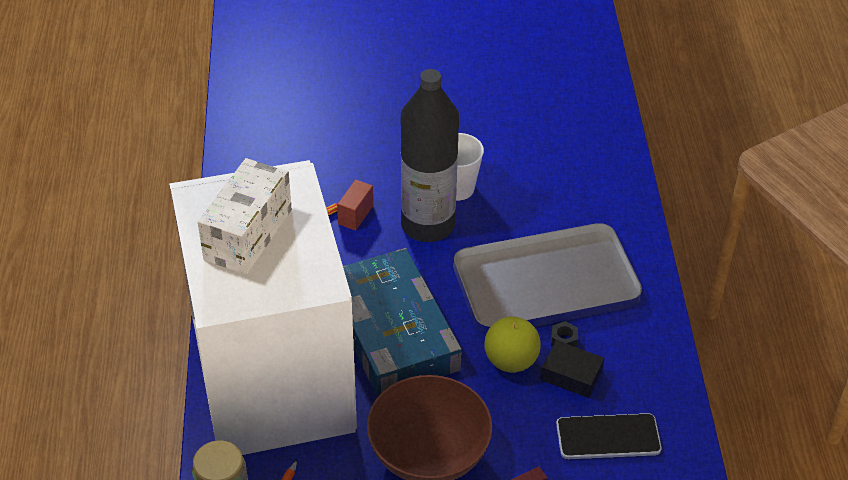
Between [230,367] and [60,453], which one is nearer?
[230,367]

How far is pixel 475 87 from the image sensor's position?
99.55 inches

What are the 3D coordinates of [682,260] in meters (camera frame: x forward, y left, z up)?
(3.167, -0.578, -0.046)

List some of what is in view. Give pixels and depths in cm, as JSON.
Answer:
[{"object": "nut", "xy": [564, 330], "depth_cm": 213.6}, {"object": "block", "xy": [355, 204], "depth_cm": 225.9}]

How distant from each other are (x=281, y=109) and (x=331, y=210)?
0.275 meters

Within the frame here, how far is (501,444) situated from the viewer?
6.581ft

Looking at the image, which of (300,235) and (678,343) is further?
(678,343)

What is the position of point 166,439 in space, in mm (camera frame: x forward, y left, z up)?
(2824, 513, -398)

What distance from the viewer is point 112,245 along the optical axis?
318.0 centimetres

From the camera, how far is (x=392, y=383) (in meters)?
2.049

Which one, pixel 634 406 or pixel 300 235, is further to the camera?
pixel 634 406

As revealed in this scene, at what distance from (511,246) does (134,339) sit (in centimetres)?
107.3

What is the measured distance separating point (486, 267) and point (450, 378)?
281mm

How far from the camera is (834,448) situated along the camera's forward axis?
282.6 cm

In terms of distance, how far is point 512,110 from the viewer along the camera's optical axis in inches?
97.94

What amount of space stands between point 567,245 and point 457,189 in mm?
203

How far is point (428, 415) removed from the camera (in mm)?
2023

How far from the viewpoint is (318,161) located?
239.5 cm
